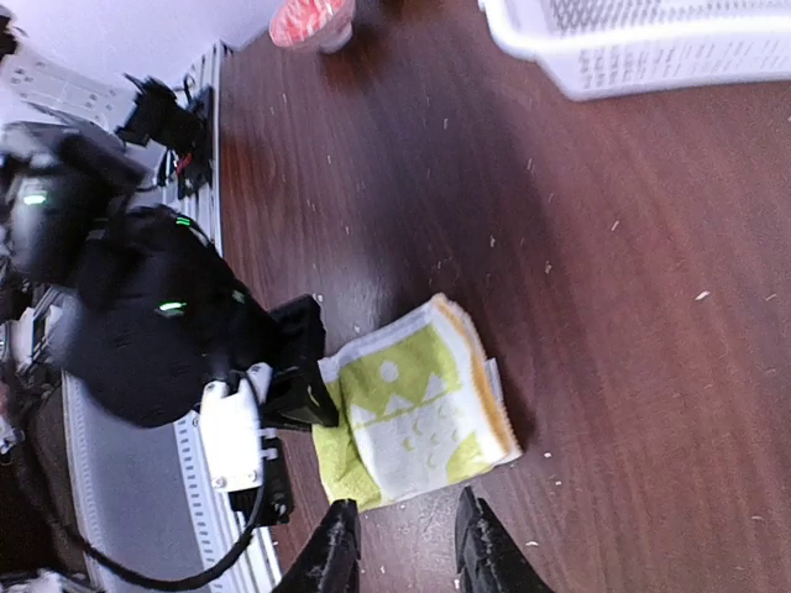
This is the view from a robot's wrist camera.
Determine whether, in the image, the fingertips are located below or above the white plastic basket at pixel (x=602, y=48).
below
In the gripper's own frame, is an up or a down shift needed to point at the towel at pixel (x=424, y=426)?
down
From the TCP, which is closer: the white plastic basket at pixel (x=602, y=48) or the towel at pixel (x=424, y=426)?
the towel
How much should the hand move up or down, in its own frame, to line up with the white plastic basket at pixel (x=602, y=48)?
up by 14.0 cm
